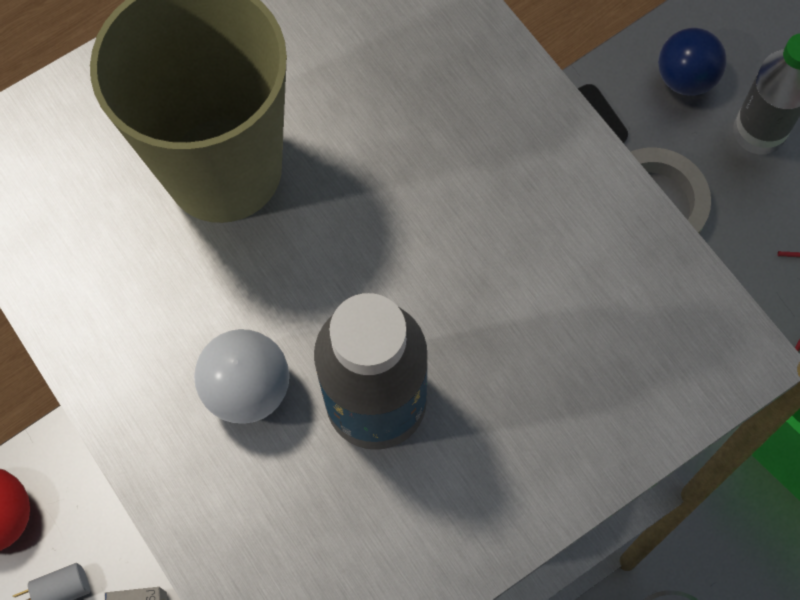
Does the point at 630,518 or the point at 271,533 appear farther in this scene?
the point at 630,518

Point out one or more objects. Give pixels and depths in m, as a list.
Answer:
- cup [198, 97]: 0.632 m

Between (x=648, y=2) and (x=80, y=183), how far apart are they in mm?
1867

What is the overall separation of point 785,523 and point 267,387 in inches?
28.94

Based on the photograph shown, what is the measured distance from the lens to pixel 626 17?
233.1cm

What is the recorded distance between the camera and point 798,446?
1086 millimetres

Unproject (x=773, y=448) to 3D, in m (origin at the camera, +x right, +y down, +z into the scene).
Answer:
(0.328, 0.130, 1.131)

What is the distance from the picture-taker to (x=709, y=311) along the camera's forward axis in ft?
2.020

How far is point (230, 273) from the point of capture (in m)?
0.626

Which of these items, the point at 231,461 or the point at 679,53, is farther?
the point at 679,53

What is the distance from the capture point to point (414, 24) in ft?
2.207

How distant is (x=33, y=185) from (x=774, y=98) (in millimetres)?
771

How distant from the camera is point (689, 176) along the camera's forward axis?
49.37 inches

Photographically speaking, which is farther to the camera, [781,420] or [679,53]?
[679,53]

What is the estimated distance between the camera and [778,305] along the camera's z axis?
1.232 m

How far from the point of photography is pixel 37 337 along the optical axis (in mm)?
616

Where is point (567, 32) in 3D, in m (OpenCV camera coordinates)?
(0.302, -0.482, 2.322)

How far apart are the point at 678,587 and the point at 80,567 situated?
1.736 feet
